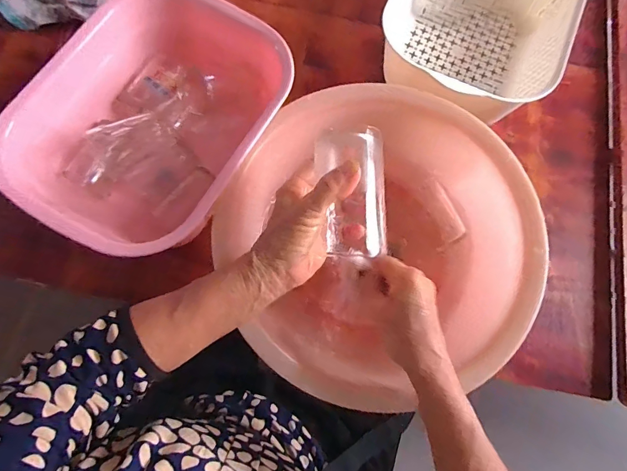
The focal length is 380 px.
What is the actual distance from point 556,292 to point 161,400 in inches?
22.65

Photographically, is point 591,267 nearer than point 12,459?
No

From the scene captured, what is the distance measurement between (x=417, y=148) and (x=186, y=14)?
1.097 ft

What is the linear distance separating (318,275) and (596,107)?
1.571 feet

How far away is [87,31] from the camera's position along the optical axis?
1.398ft

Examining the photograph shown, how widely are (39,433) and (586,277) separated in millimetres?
586

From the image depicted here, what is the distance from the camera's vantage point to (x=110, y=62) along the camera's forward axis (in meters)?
0.46

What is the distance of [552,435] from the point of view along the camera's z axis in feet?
3.65

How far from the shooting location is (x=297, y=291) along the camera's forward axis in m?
0.43

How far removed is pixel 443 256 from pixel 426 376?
0.20 metres

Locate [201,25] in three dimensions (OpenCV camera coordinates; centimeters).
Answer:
(-13.9, -26.1, 46.9)

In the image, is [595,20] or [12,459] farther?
[595,20]

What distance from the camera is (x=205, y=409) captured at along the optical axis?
45.0 centimetres

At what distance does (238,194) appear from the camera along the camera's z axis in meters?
0.39

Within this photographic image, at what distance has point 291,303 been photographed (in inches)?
17.03

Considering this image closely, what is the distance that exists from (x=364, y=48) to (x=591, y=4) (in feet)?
1.19

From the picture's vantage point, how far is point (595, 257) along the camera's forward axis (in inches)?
19.58

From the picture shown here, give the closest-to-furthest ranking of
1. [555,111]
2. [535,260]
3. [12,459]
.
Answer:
[12,459], [535,260], [555,111]

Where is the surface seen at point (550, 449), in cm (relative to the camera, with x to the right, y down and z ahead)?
(69.3, 62.4, 110.6)

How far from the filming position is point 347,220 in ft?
1.20

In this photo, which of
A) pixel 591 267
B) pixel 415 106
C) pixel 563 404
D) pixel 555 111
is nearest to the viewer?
pixel 415 106

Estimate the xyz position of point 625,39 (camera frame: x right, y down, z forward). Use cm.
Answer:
(45.7, -28.6, 55.6)

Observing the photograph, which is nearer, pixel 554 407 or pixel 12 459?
pixel 12 459
